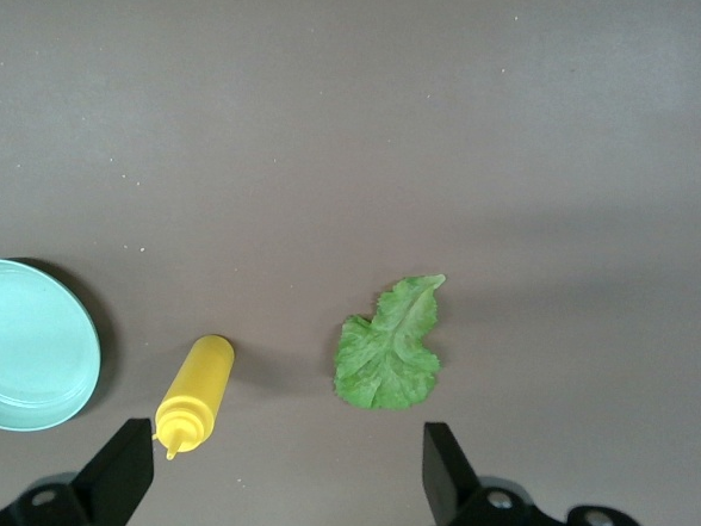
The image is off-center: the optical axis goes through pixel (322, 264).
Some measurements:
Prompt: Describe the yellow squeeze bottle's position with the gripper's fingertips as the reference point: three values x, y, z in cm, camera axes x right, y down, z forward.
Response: (-9.6, 5.9, 19.5)

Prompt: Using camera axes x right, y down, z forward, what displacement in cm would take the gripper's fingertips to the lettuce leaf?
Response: (8.0, 5.4, 33.6)

